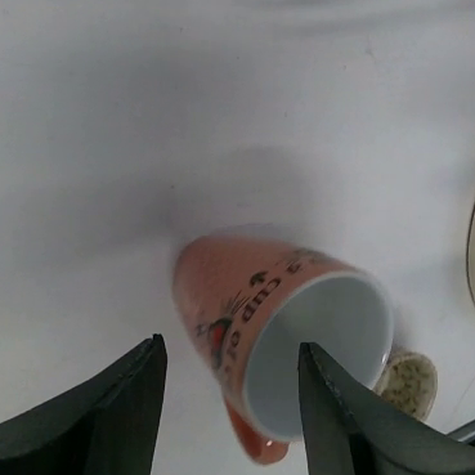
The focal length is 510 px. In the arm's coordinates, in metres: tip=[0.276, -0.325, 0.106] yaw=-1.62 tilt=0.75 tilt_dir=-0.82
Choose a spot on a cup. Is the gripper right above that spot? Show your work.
Cup: pixel (254, 296)
Where the gripper would land: (123, 264)
Error right in the image ≈ 0.019 m
Error up in the image ≈ 0.007 m (measured parallel to the ground, though from here the point appears below the landing spot)
Image right, in the arm's axes = (cos(yaw), sin(yaw)) = (cos(-1.62), sin(-1.62)) = (-0.049, -0.999)
Image up, in the arm's axes = (-sin(yaw), cos(yaw)) = (0.999, -0.049)
Move = error right × image right + error up × image up = 0.019 × (-0.049, -0.999) + 0.007 × (0.999, -0.049) = (0.006, -0.019) m
Goal = tip + move = (0.276, -0.325) + (0.006, -0.019) = (0.282, -0.344) m
Length of the move = √(0.006² + (-0.019)²) = 0.01992 m
Lined up (within 0.02 m)? 0.01992 < 0.02, so yes
